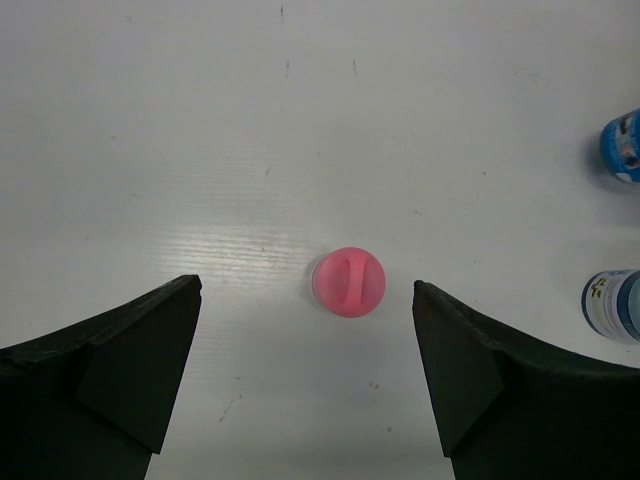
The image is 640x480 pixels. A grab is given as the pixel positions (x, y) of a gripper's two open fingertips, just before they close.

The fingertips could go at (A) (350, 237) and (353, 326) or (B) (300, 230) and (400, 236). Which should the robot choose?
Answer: A

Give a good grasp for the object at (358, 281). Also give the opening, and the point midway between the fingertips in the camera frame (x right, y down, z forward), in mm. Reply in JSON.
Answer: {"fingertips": [[342, 233], [348, 331]], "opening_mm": 62, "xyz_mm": [16, 24, 249]}

